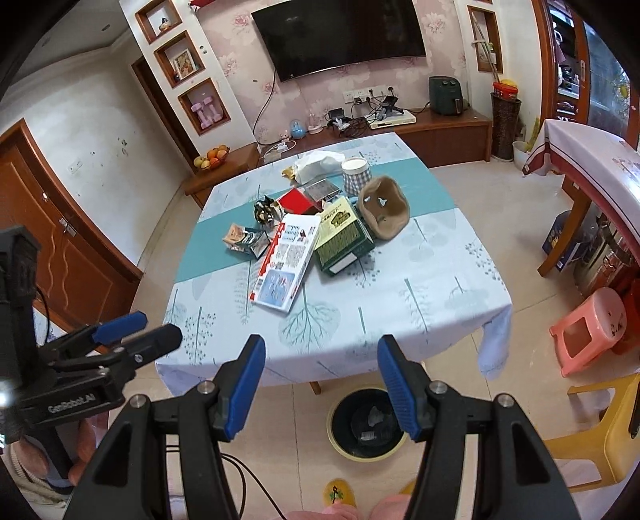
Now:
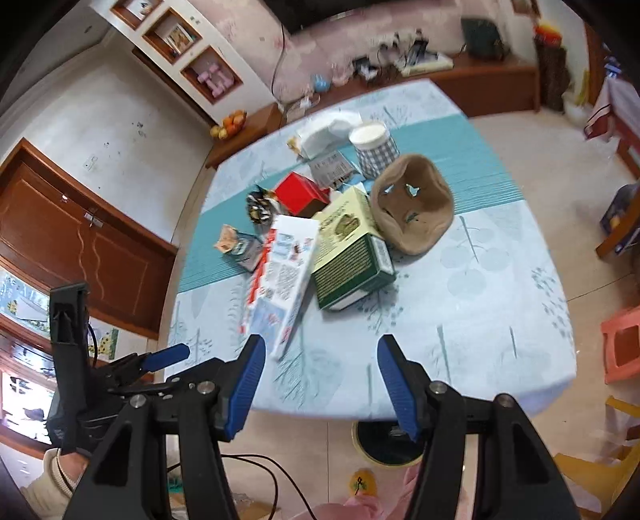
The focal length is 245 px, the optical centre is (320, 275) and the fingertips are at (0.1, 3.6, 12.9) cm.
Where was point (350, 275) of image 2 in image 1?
[345, 244]
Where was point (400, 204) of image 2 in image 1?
[374, 209]
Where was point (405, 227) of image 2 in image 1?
[377, 224]
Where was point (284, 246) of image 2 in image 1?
[292, 233]
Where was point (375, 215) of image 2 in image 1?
[361, 211]
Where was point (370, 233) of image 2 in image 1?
[358, 220]
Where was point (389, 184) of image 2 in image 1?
[369, 193]
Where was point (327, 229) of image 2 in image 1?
[326, 221]
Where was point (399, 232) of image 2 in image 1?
[376, 223]
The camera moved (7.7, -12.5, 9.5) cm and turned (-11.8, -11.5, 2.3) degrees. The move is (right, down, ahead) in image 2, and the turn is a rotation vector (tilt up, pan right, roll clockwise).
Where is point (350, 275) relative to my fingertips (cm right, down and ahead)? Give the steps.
In image 1: (345, 244)
Lens distortion: small
Corrected for the turn = (345, 244) rotated by (11.8, 11.5, -2.3) degrees = (397, 186)
Disparity in y = 186 - 275 = -89 px
Pixels from centre = 186 - 275 = -89 px
Depth = (focal length * move down - pixels from centre * move ahead) / disparity = (245 * (-12.5) - (-89) * 9.5) / (-89) = (-3062.5 - (-845.5)) / (-89) = -2217 / (-89) = 24.9 cm
Right of the camera = (x - centre x) * depth / focal length = (350 - 320) * 24.9 / 245 = 3.0 cm
Down from the camera = (y - centre y) * depth / focal length = (275 - 275) * 24.9 / 245 = 0.0 cm
From the fingertips = (right, down, depth) - fingertips = (3.0, 0.0, 24.9) - (0.1, 3.6, 12.9) = (2.9, -3.6, 12.0) cm
Would closing now pinch that exact spot? no
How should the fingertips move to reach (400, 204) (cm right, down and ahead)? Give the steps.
In image 1: (374, 209)
Lens distortion: small
Corrected for the turn = (374, 209) rotated by (11.8, 11.5, -2.3) degrees = (432, 140)
Disparity in y = 140 - 204 = -64 px
Pixels from centre = 140 - 275 = -135 px
Depth = (focal length * move down - pixels from centre * move ahead) / disparity = (245 * (-12.5) - (-135) * 9.5) / (-64) = (-3062.5 - (-1282.5)) / (-64) = -1780 / (-64) = 27.8 cm
Right of the camera ≈ 9.7 cm
Down from the camera ≈ -8.7 cm
From the fingertips = (right, down, depth) - fingertips = (9.7, -8.7, 27.8) - (0.1, 3.6, 12.9) = (9.6, -12.3, 14.9) cm
Would closing now pinch that exact spot? no
